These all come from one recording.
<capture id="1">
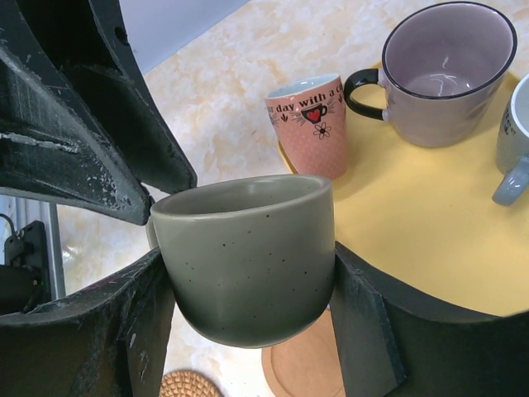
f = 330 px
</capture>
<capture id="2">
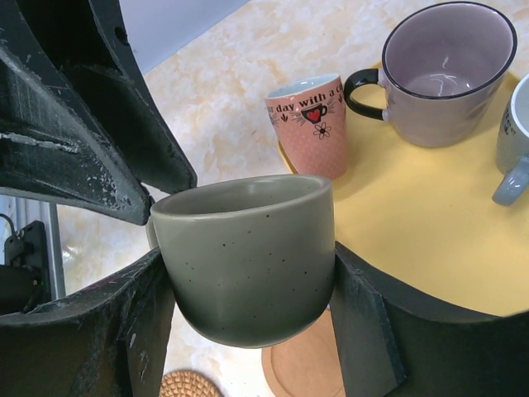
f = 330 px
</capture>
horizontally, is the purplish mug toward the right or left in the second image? right
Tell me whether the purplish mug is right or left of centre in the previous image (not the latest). right
